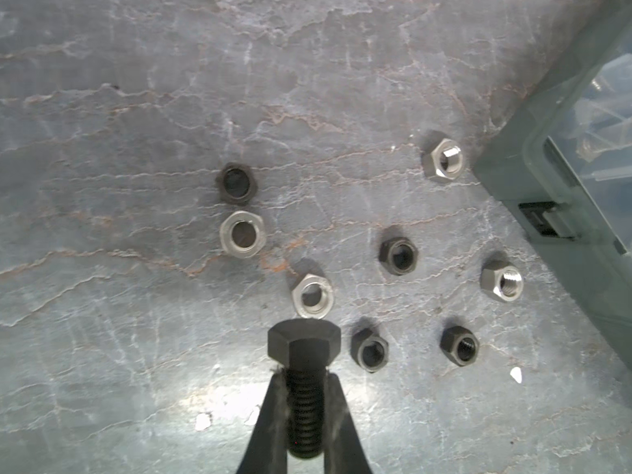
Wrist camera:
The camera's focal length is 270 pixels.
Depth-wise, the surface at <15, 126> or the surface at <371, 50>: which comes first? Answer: The surface at <15, 126>
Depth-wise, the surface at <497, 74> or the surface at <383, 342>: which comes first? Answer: The surface at <383, 342>
